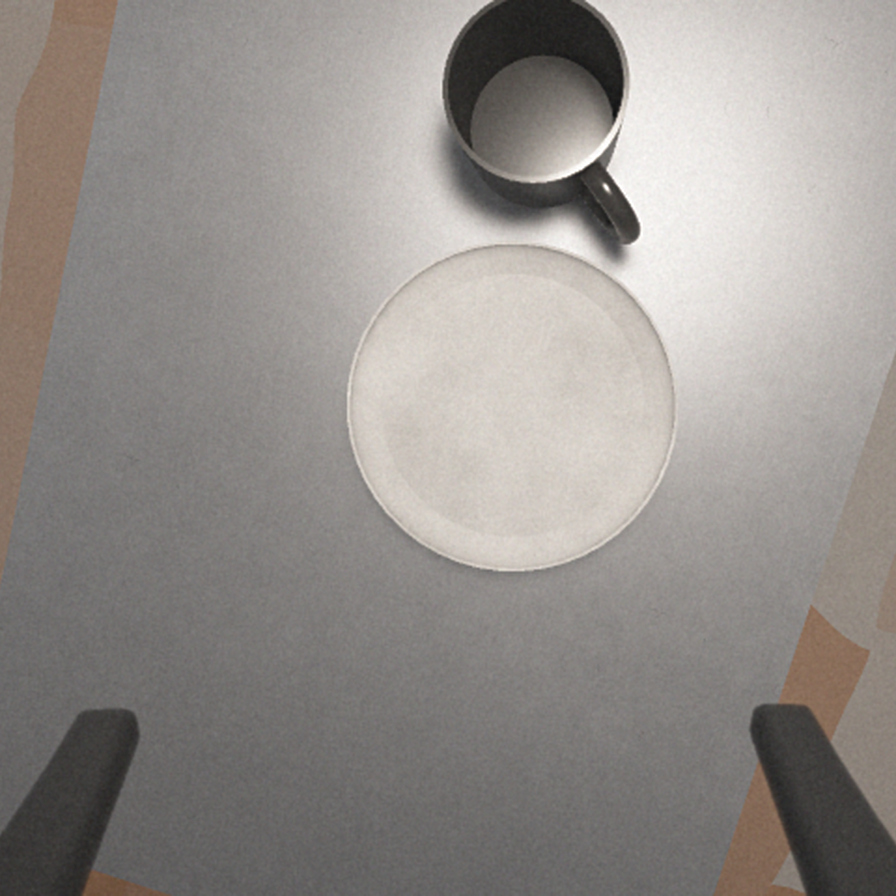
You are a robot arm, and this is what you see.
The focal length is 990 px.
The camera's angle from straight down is 10 degrees.
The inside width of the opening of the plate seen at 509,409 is 15.3 centimeters.
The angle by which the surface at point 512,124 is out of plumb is 90 degrees.
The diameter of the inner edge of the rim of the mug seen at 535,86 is 6.6 centimeters.
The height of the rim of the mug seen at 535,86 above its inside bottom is 8.5 centimeters.
